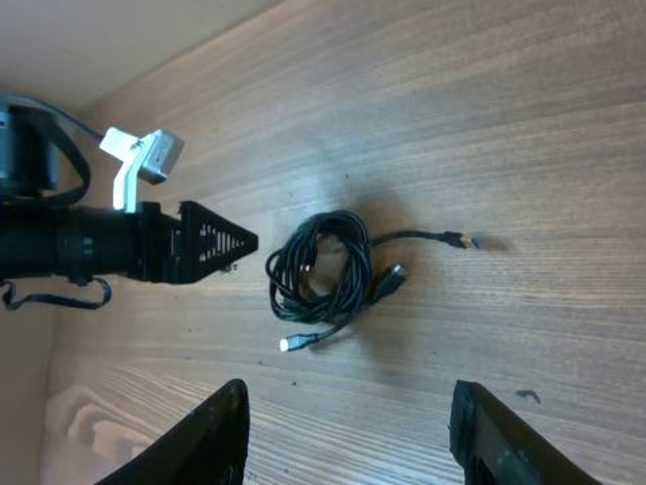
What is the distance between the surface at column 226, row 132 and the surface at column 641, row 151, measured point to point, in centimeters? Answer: About 49.3 centimeters, straight-line.
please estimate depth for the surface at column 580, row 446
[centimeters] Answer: Close to 29.8 centimeters.
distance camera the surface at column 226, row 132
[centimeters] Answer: Somewhere near 61.8 centimeters.
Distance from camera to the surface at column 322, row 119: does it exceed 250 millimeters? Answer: Yes.
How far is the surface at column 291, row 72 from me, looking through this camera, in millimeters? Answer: Looks like 546 millimeters.
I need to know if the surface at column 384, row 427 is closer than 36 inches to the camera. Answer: Yes.
